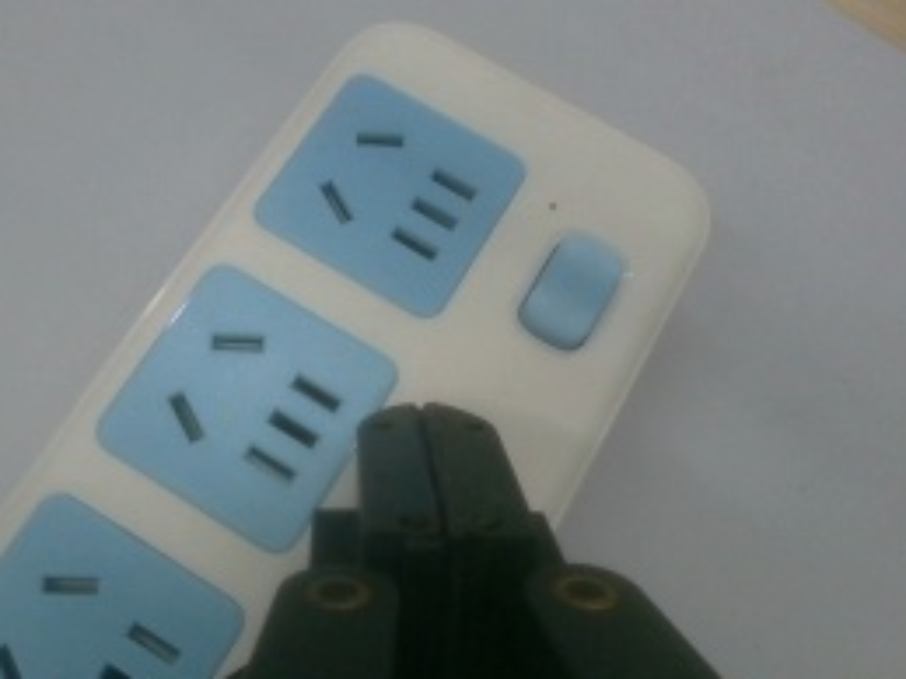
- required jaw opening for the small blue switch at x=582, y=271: 1.2 centimeters
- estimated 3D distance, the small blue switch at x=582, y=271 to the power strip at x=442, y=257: 2.3 centimeters
